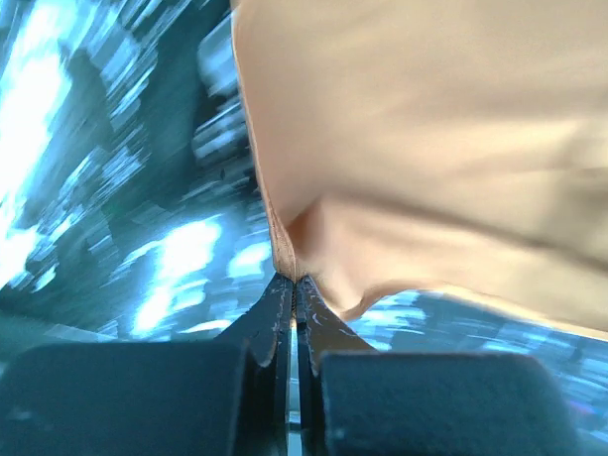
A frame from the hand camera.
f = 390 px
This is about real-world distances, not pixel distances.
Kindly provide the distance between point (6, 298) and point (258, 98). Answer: ~174 mm
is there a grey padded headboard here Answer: no
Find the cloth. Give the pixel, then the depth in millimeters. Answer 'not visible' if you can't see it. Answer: (429, 143), 168 mm
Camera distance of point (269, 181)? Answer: ~166 mm
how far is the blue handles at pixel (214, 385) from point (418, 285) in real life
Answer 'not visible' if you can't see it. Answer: not visible
